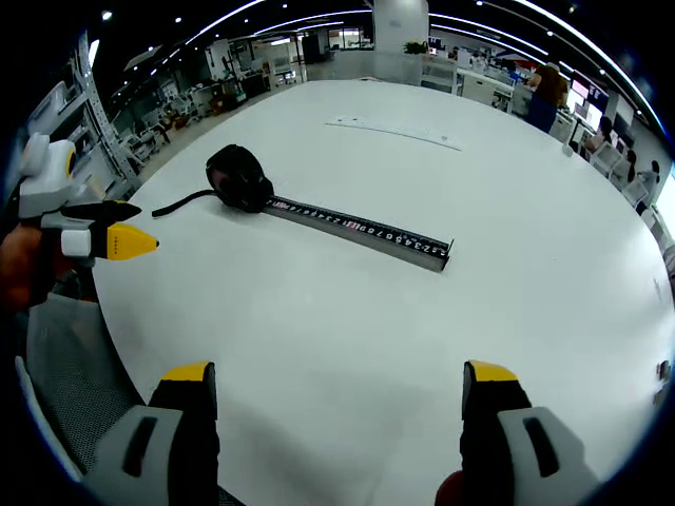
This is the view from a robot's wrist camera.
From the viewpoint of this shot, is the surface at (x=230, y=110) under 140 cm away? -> no
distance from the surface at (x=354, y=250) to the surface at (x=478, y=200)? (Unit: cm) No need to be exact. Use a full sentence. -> The 3D distance between the surface at (x=354, y=250) and the surface at (x=478, y=200) comes to 19 cm.
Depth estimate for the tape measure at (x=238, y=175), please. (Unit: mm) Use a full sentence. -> The camera is separated from the tape measure at (x=238, y=175) by 230 mm.
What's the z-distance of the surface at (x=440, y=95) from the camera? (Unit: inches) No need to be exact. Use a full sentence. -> The range from the camera to the surface at (x=440, y=95) is 24 in.
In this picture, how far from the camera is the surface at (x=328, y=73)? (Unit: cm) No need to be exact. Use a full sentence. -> Along the camera's viewing axis, the surface at (x=328, y=73) is 402 cm out.
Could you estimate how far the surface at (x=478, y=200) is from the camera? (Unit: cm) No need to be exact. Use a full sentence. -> Looking through the camera, the surface at (x=478, y=200) is about 26 cm away.
